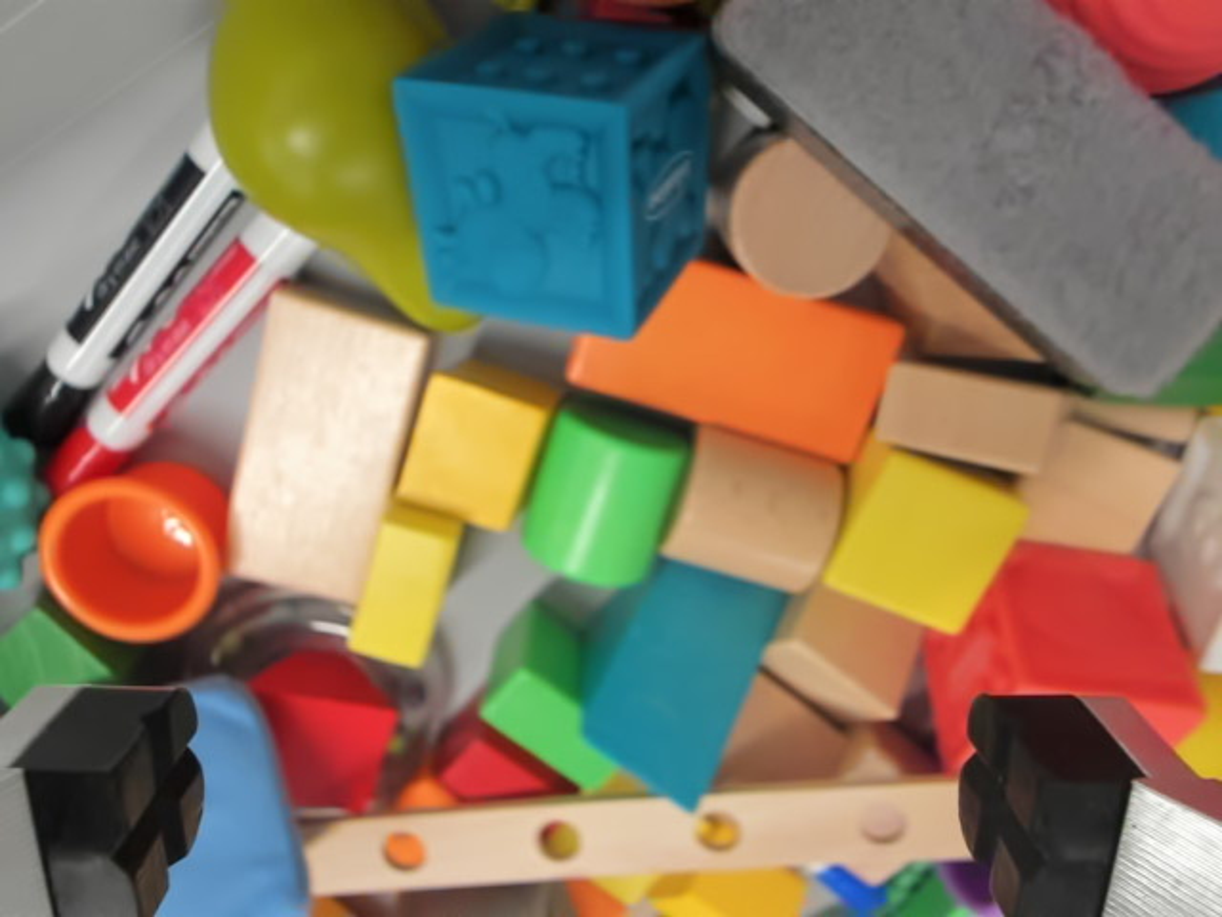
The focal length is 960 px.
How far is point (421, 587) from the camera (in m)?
0.28
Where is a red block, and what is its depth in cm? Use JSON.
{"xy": [1072, 621], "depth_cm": 28.0}
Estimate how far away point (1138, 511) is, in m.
0.30
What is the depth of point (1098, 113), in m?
0.21
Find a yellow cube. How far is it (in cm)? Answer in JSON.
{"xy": [485, 415], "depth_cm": 27.3}
